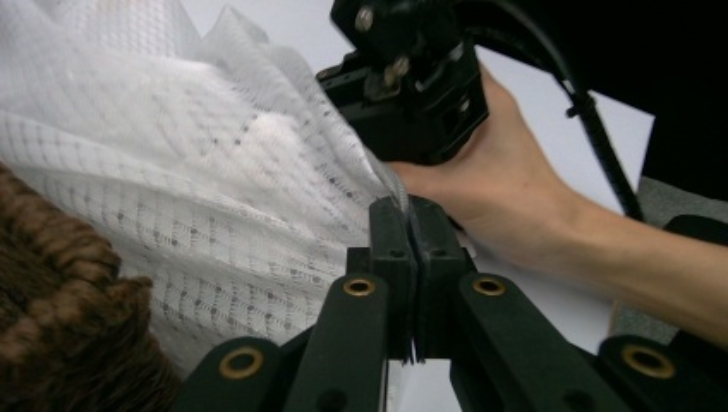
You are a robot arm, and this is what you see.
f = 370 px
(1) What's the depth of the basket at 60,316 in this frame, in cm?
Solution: 6.4 cm
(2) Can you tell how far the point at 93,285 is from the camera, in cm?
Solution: 6.9 cm
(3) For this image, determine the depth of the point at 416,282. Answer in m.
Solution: 0.080 m
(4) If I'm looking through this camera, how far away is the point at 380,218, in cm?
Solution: 9.3 cm
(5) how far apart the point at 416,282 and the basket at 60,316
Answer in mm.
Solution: 66 mm
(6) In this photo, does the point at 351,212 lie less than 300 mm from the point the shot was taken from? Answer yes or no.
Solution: Yes
